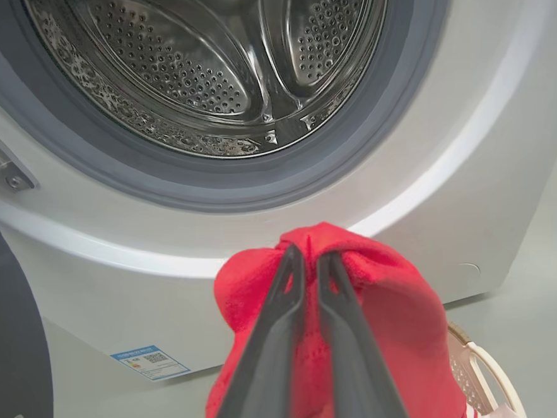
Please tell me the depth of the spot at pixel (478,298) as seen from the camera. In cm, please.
50.8

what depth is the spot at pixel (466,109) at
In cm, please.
25.0

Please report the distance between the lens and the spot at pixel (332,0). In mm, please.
481

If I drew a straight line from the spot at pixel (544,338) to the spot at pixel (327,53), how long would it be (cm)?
60.0

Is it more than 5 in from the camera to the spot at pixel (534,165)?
yep

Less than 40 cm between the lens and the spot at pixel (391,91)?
yep

